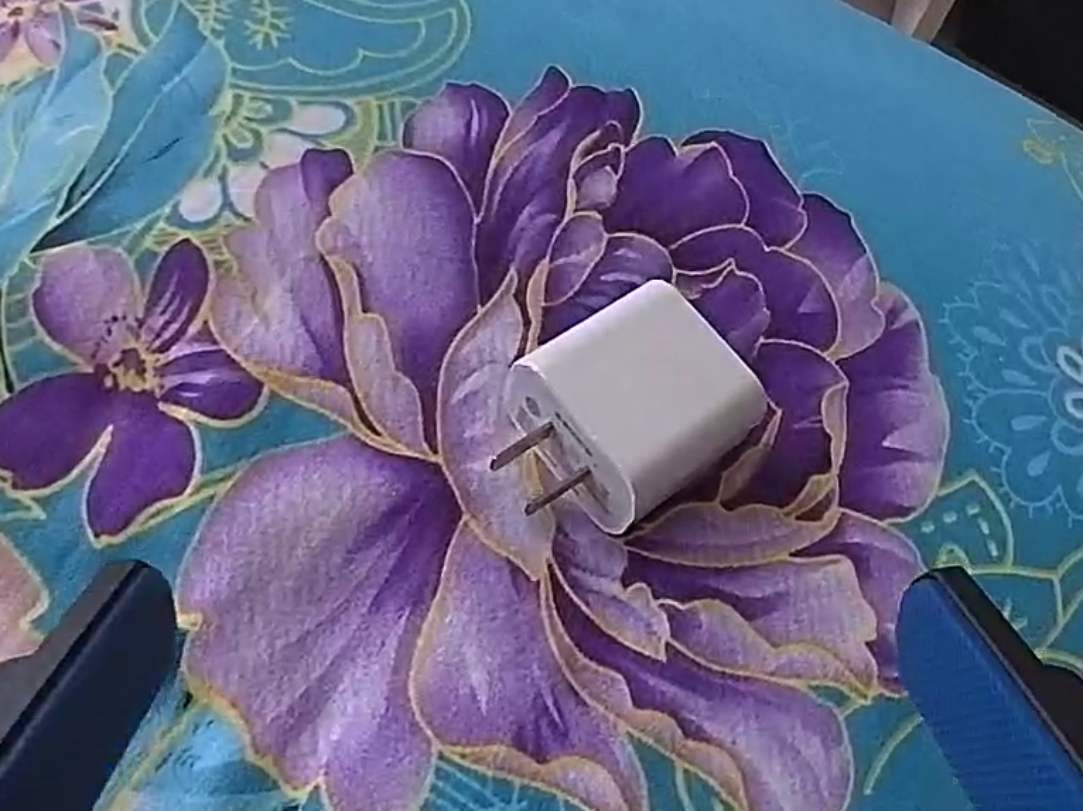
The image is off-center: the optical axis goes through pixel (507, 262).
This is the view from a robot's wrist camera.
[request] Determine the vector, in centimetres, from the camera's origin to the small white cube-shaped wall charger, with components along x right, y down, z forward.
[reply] (2.3, 2.0, 18.1)
